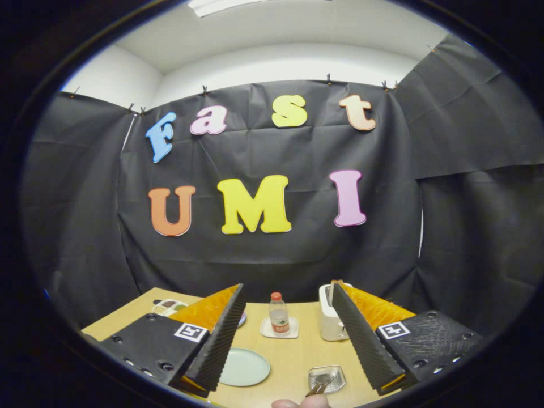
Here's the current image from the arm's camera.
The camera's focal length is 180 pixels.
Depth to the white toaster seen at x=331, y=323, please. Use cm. 38.3
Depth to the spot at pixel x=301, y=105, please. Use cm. 90.2
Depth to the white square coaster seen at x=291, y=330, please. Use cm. 49.5
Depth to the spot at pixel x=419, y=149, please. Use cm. 73.6
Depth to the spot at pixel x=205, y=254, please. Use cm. 87.1
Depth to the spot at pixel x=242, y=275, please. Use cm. 85.5
